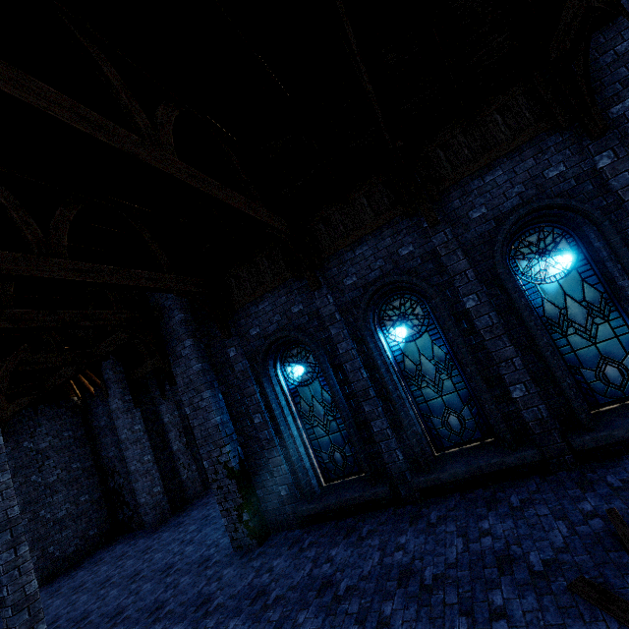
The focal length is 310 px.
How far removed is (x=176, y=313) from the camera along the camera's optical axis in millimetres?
9078

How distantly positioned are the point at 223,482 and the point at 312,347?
14.6ft

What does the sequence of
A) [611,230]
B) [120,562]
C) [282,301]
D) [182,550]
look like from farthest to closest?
[120,562], [182,550], [282,301], [611,230]

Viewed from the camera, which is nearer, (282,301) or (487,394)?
(487,394)

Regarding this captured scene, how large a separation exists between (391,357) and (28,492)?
1637cm

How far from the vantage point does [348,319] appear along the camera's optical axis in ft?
24.8

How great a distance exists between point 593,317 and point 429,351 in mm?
3042

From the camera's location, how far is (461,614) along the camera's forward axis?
3.93 m

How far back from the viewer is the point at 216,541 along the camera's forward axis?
31.2 feet

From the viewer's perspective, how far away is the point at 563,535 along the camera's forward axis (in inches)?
175

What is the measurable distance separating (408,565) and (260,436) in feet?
14.8

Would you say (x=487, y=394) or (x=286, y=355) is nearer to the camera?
(x=487, y=394)

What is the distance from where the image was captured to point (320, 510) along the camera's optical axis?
743 centimetres

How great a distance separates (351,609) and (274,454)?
3.96 m

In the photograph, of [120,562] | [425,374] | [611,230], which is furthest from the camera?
[120,562]

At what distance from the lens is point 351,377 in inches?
294

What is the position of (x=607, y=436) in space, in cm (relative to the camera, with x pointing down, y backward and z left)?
(208, -534, -498)

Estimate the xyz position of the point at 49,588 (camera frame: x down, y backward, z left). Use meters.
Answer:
(10.33, -11.87, 9.99)

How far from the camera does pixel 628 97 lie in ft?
18.1

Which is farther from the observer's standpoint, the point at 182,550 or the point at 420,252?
the point at 182,550

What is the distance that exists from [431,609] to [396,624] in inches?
20.1

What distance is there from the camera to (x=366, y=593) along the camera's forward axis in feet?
16.2

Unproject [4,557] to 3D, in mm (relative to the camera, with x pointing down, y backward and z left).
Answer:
(5197, -6719, 6624)
